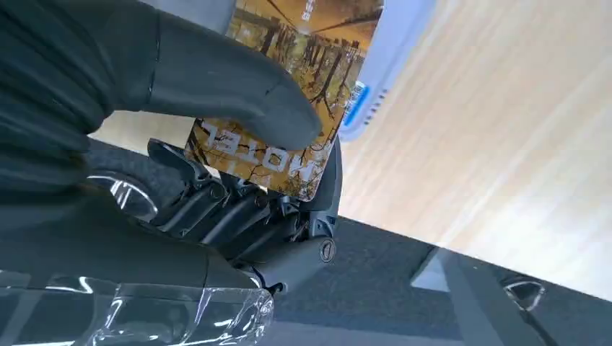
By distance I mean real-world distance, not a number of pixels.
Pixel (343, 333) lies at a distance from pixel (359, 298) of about 25 cm.
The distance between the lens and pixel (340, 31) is 12 cm.
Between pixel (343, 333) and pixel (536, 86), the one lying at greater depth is pixel (343, 333).
